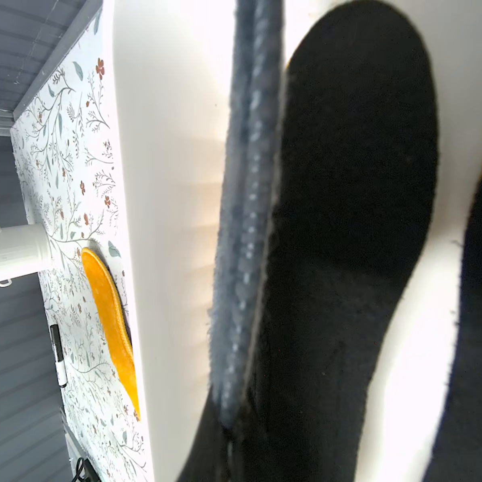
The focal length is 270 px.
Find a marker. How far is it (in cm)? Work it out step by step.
Location: (53, 327)
Edge pixels: (53, 324), (63, 387)
Apparent size = √((63 - 53)² + (387 - 324)²) = 64 px
True size ≈ 14.5 cm
Distance from the camera = focal length · true size / apparent size = 270 · 14.5 / 64 = 61.2 cm
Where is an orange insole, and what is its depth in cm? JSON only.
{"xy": [96, 272], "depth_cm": 34.5}
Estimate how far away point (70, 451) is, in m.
0.758
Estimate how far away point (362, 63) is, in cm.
9.0
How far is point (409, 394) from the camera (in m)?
0.114
